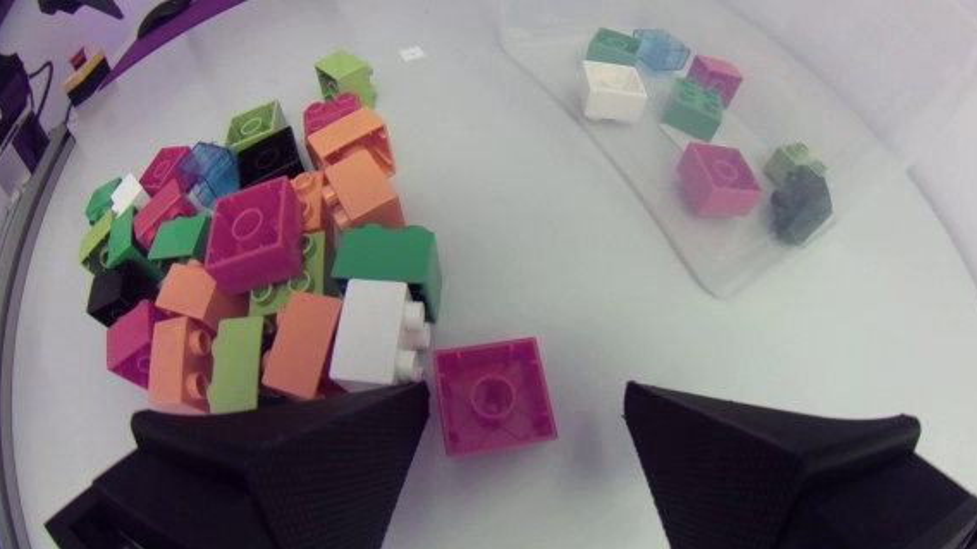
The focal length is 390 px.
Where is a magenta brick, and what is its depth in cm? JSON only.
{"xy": [492, 396], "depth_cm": 11.0}
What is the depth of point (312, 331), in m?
0.102
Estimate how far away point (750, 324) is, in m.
0.156
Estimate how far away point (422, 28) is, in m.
0.250
